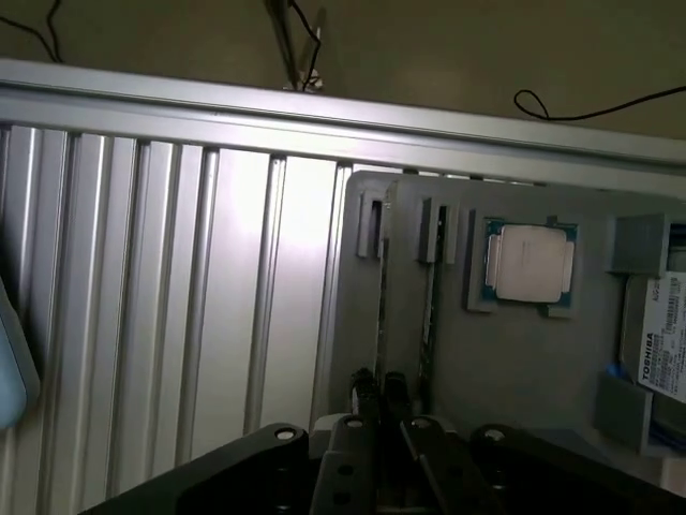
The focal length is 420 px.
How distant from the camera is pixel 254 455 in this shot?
8.9 centimetres

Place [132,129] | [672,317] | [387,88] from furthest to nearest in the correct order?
[387,88] > [132,129] > [672,317]

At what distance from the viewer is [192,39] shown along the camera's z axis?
3.492 ft

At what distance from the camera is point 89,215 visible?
0.794 ft

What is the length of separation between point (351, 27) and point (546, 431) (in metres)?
1.08

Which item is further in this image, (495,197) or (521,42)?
(521,42)

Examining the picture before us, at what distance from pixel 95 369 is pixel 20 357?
0.04 metres

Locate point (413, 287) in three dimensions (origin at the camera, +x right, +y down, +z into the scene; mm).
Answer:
(40, 14, 239)

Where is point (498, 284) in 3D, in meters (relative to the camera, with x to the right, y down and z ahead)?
(0.085, 0.012, 0.229)

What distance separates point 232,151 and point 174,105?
0.04 metres

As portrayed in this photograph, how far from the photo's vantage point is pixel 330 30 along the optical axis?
3.493 feet

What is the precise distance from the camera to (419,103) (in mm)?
1076

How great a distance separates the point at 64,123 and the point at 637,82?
1.34 metres

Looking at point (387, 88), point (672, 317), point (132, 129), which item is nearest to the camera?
point (672, 317)

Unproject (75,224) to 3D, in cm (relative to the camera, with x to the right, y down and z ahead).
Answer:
(-15.5, -2.2, 24.2)

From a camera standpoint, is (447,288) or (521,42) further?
(521,42)

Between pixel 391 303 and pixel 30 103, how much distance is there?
0.775 ft

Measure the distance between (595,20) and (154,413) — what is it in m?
1.36

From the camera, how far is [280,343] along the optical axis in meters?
0.25

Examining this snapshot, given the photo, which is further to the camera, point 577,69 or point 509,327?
point 577,69

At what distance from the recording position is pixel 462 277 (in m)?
0.24

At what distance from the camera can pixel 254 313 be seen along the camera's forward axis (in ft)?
0.82

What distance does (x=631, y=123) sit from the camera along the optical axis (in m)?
1.10
